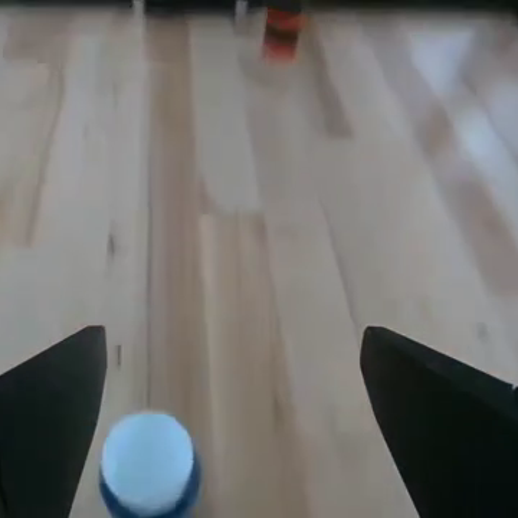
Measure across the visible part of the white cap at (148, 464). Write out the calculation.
Physical size ≈ 2.6 cm
Opposite edges: (102, 464), (192, 464)
Apparent size = 192 − 102 = 90 px
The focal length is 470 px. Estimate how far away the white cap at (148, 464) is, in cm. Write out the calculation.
Distance from the camera = focal length × physical size ÷ apparent size = 470 × 2.6 ÷ 90 = 13.6 cm
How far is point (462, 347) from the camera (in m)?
0.272
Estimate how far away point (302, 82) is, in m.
0.423
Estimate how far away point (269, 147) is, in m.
0.369
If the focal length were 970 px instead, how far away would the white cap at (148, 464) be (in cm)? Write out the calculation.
Distance from the camera = focal length × physical size ÷ apparent size = 970 × 2.6 ÷ 90 = 28.0 cm
